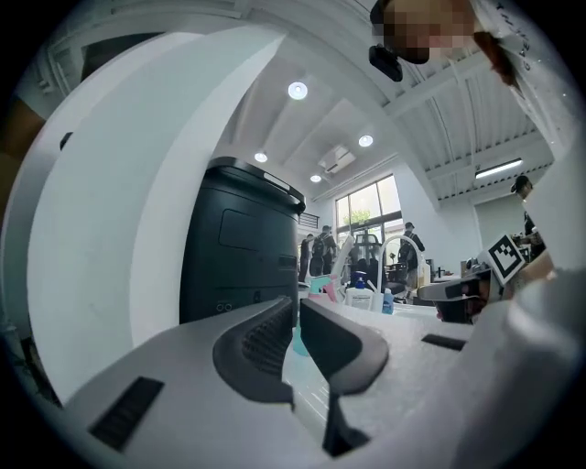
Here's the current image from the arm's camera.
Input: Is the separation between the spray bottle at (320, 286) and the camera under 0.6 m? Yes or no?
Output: yes
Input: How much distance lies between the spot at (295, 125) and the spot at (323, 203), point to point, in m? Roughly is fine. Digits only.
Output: 4.0
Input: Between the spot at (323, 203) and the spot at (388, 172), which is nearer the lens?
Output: spot at (388, 172)
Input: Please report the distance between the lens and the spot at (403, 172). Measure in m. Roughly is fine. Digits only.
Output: 3.6
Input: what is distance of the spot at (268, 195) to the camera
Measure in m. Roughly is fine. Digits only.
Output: 0.6
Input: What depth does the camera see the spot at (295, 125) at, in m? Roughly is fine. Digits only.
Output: 3.8
